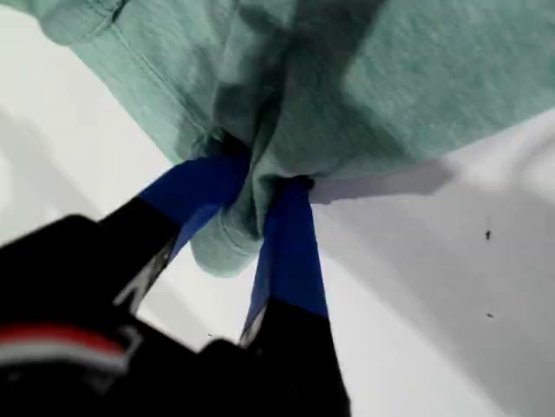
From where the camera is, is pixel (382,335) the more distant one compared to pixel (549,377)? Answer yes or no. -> Yes
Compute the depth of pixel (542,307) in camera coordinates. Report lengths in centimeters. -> 12.9
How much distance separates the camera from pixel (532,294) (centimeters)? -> 12.8
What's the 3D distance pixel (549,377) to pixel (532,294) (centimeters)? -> 3.6
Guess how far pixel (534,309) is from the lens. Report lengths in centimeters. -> 13.1
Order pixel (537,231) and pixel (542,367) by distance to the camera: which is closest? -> pixel (537,231)
